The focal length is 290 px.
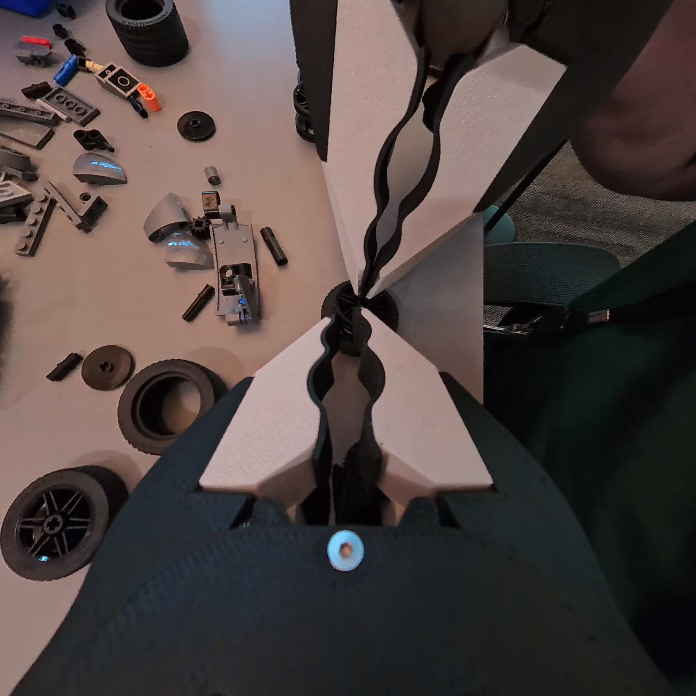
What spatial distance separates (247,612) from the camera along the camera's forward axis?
0.139 ft

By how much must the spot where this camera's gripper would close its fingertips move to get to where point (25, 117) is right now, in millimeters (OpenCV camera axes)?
(-202, -128, 31)

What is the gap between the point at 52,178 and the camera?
17.9cm

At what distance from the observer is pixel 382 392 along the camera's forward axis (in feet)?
0.287

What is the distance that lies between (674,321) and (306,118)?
10.02 inches

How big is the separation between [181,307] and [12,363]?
0.086 m

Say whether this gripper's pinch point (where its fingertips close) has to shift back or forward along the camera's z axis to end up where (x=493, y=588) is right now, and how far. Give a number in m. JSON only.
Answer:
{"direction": "back", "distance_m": 0.107}

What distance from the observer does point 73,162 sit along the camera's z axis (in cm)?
18.4

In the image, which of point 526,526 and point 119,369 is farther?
point 119,369

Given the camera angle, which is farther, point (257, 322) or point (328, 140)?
point (257, 322)

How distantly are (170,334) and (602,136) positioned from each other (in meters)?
0.317

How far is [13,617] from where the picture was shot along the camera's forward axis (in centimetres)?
12.5

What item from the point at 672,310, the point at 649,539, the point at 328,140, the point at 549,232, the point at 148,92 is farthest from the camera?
the point at 549,232

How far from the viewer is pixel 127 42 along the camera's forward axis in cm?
19.5

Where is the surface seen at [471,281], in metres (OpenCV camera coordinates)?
(0.079, -0.043, 0.187)

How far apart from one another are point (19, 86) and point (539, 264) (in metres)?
0.504

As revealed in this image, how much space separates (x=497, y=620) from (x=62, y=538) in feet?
0.555

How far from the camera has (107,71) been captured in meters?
0.195

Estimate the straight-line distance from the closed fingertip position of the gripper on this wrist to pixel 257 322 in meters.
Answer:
0.055

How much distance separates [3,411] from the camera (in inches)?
5.71

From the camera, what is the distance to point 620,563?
0.514ft

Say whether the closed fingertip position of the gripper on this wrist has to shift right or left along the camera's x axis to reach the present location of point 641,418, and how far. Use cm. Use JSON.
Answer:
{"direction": "right", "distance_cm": 16.4}

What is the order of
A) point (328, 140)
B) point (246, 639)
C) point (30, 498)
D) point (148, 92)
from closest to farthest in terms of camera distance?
point (246, 639), point (328, 140), point (30, 498), point (148, 92)

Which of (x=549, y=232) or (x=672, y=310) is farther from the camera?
(x=549, y=232)

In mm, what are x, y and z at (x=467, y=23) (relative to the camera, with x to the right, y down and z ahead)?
(35, -97, 87)

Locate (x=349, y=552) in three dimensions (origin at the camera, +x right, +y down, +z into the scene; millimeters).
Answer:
(0, 36, 52)

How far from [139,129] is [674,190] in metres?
0.395
